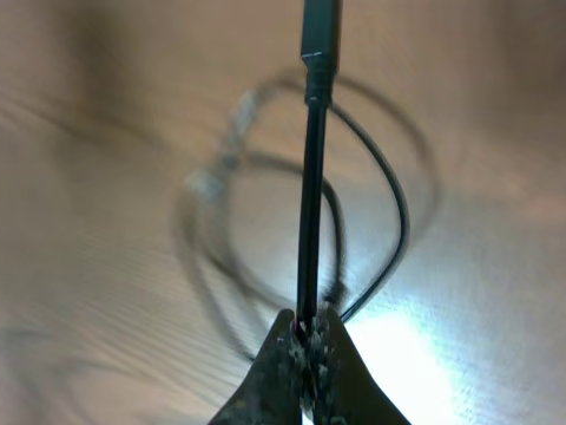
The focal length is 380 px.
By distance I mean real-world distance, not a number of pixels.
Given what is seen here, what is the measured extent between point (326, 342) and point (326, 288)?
164mm

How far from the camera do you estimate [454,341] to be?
0.206m

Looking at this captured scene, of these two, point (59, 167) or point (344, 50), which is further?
point (59, 167)

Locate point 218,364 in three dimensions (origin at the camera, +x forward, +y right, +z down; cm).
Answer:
(28.0, -4.6, 11.0)

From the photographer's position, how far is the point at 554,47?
17.6 centimetres

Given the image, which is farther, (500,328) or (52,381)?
(52,381)

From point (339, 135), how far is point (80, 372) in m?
0.311

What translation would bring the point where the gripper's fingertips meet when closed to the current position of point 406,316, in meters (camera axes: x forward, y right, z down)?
(0.123, 0.067, 0.026)

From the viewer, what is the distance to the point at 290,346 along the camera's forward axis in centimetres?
7.4

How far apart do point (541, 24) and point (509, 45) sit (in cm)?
1.6

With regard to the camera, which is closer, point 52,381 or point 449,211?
point 449,211

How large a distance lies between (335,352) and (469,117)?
170mm

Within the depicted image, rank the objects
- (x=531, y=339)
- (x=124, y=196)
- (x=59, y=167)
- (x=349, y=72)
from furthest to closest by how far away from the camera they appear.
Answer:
(x=59, y=167) → (x=124, y=196) → (x=349, y=72) → (x=531, y=339)

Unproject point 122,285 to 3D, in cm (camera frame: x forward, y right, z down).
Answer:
(31.8, -13.1, 5.9)

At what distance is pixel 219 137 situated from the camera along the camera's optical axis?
0.873 feet

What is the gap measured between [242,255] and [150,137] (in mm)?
117

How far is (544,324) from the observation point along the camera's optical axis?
186 millimetres

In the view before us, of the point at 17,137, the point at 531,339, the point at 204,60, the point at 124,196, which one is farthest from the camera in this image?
the point at 17,137

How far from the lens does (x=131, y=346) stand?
0.318 m

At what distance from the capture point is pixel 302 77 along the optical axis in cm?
23.6

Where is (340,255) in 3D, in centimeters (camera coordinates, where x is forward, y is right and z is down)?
(23.3, 3.5, 2.6)

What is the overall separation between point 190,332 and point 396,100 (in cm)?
21.6

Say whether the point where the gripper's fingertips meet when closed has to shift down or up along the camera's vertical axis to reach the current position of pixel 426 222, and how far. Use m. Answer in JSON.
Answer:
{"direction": "up", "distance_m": 0.029}

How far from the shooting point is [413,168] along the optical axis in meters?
0.210

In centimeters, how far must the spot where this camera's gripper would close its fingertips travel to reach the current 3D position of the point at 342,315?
14.6

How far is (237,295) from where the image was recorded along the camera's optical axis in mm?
268

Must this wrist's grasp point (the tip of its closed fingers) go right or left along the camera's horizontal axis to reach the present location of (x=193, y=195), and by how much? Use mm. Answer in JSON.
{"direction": "left", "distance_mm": 68}
